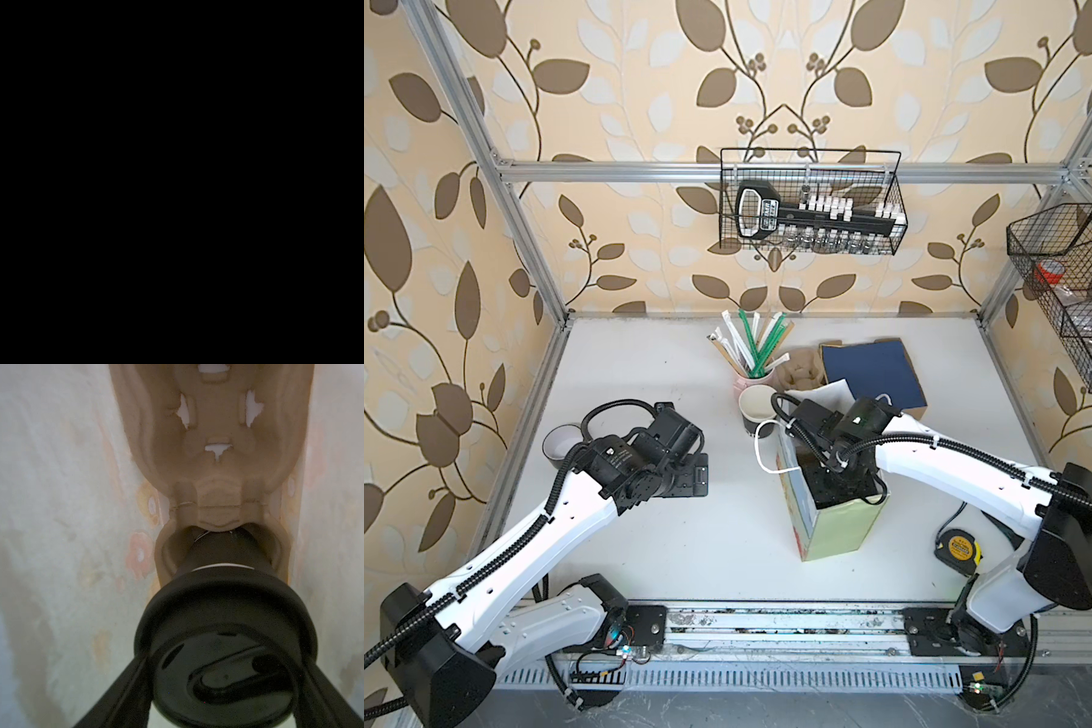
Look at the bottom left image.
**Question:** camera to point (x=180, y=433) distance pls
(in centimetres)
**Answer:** 13.6 centimetres

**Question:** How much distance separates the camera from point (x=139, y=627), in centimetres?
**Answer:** 8.8 centimetres

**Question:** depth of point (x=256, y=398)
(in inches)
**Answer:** 4.7 inches

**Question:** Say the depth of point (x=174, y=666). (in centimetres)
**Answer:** 7.8 centimetres

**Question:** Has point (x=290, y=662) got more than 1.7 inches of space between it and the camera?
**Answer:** yes

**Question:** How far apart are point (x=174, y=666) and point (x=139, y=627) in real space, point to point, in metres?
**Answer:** 0.020 metres

